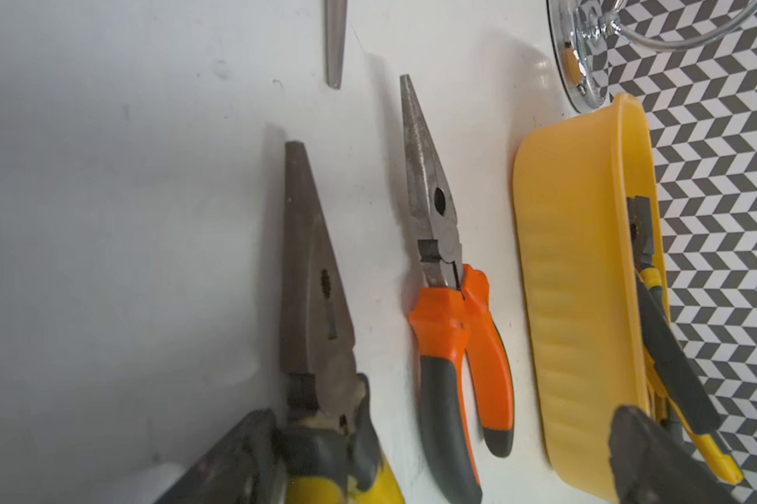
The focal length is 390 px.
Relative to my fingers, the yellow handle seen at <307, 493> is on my left.
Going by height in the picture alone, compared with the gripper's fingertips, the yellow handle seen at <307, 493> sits lower.
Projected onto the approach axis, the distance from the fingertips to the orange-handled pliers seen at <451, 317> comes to 2 inches.
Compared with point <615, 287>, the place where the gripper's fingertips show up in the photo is lower.
